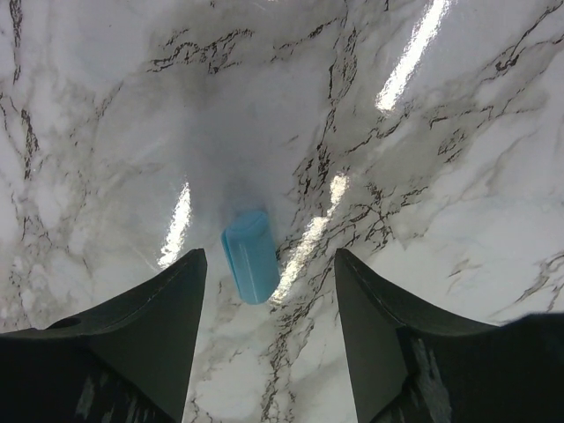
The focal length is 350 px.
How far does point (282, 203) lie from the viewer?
0.163 metres

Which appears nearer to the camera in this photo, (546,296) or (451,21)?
(451,21)

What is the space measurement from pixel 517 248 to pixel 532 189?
34 millimetres

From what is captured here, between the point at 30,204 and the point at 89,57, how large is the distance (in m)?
0.073

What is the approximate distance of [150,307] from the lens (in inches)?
3.40

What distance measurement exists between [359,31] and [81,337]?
0.436 ft

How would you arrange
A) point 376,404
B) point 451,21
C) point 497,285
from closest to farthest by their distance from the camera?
1. point 376,404
2. point 451,21
3. point 497,285

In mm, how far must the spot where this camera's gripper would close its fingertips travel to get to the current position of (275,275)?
20

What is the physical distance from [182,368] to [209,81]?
10.6 centimetres

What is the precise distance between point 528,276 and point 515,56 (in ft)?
0.397

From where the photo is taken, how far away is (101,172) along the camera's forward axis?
0.493 feet

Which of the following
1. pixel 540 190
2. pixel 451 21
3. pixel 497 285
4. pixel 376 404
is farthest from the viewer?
pixel 497 285

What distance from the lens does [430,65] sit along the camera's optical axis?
0.139 m

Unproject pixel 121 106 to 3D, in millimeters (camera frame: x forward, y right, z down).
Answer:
(138, -66, -43)

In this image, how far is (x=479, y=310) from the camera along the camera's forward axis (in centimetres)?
20.3

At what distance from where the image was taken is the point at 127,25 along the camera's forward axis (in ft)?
0.413

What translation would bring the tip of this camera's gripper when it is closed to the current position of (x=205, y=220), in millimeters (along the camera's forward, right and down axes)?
(15, -31, -16)

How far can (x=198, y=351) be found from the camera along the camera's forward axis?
0.665 ft

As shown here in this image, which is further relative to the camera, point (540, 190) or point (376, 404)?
point (540, 190)

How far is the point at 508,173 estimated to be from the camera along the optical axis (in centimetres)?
16.3

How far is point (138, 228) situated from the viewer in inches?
6.45

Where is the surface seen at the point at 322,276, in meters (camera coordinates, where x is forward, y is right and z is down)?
(0.184, 0.020, 0.033)

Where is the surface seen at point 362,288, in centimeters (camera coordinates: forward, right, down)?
(9.8, 2.2, 2.1)

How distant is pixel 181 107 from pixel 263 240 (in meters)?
0.065

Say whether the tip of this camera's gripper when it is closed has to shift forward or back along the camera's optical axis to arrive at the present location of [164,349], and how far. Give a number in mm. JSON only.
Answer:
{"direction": "back", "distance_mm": 54}

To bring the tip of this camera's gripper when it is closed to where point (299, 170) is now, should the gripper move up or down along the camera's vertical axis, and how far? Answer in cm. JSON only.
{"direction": "up", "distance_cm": 3.9}

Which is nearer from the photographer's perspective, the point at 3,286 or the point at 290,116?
the point at 290,116
